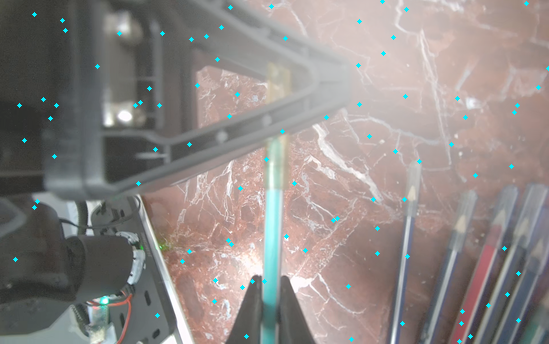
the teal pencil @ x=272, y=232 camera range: 7.8 centimetres.
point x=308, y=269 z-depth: 18.1 centimetres.
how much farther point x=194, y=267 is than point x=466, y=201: 6.6 centimetres.
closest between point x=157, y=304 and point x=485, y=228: Point x=485, y=228.
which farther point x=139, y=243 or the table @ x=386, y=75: Point x=139, y=243.
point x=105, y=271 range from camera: 19.7 centimetres.
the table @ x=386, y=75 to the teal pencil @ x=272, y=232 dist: 21.5 centimetres.
